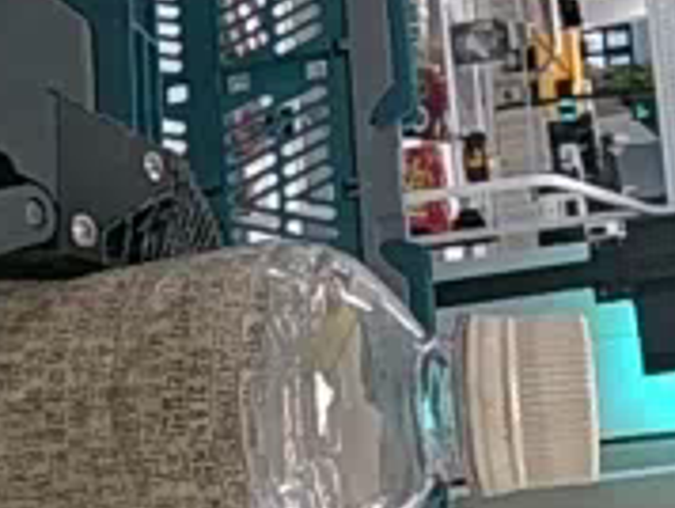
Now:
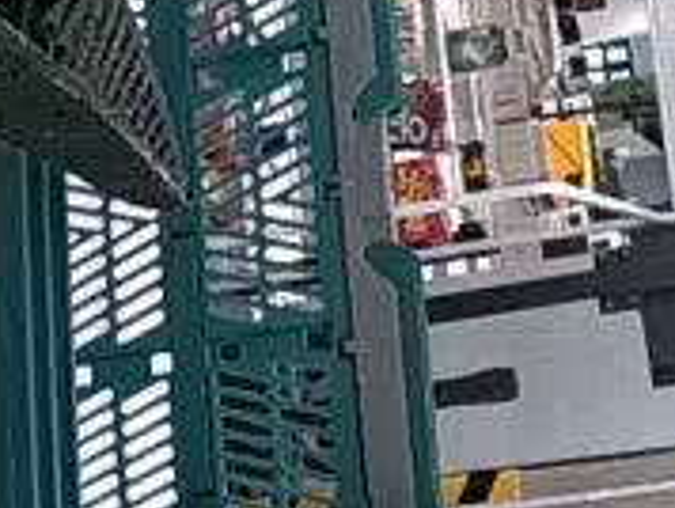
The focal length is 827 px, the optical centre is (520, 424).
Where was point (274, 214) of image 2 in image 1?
[297, 210]
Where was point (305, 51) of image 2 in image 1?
[327, 60]
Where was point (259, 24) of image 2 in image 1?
[285, 34]
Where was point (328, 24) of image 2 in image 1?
[349, 37]
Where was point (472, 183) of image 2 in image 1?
[473, 174]
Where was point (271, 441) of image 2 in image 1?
moved
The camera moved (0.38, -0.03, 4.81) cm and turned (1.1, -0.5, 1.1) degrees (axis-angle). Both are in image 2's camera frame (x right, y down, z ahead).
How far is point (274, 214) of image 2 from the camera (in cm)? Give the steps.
In image 1: (297, 210)
Lens distortion: small
Without the rotation = (297, 210) rotated by (-1.1, 0.5, -1.1) degrees = (302, 232)
Parallax in x = 302 - 274 = 28 px
Pixels from centre = 302 - 520 = -218 px
Depth = (focal length × move right - pixels from centre × move ahead) / parallax = (827 × 0.38 - (-218) × 4.81) / 28 = (314.26 - (-1048.58)) / 28 = 1362.84 / 28 = 48.7 cm
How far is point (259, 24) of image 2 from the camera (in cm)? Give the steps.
In image 1: (285, 34)
Lens distortion: small
Without the rotation = (285, 34) rotated by (-1.1, 0.5, -1.1) degrees = (288, 59)
Parallax in y = 59 - 24 = 35 px
Pixels from centre = 59 - 424 = -365 px
Depth = (focal length × move down - pixels from centre × move ahead) / parallax = (827 × (-0.03) - (-365) × 4.81) / 35 = (-24.81 - (-1755.65)) / 35 = 1730.84 / 35 = 49.5 cm
